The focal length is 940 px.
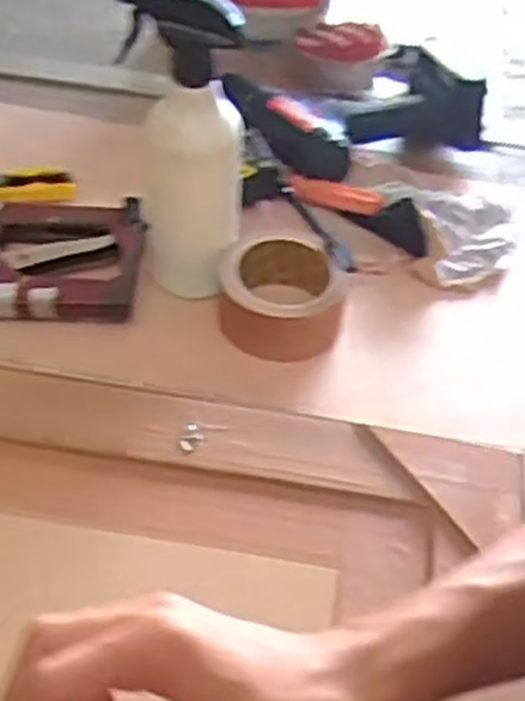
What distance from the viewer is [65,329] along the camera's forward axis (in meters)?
0.723

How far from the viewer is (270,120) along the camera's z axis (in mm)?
876

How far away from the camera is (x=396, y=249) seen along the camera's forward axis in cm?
81.4

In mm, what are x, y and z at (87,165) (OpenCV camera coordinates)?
(-167, -175, 918)

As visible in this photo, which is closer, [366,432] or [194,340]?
[366,432]

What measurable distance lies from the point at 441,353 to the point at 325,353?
3.93 inches

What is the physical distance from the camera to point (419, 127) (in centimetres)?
92.4

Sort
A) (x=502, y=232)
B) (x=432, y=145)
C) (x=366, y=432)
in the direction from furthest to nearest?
1. (x=432, y=145)
2. (x=502, y=232)
3. (x=366, y=432)

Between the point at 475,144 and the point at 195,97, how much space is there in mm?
373

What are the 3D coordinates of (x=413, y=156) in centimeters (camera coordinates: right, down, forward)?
(14.7, -18.8, 92.6)

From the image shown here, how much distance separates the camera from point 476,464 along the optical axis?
620 millimetres

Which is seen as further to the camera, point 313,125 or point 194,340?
point 313,125

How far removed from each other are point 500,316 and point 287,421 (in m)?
0.251

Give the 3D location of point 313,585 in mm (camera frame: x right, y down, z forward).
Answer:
(32, 145, 567)

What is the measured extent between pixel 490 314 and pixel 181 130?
0.998 feet

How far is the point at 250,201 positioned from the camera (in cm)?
85.4

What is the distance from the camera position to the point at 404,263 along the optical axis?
80.7 centimetres

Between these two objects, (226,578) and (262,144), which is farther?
(262,144)

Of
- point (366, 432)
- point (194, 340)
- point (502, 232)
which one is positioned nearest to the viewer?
point (366, 432)

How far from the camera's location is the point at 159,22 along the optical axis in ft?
2.110

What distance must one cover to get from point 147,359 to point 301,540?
20.0cm

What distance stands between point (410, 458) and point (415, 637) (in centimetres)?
29.7

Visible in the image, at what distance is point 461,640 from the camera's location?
0.337 metres
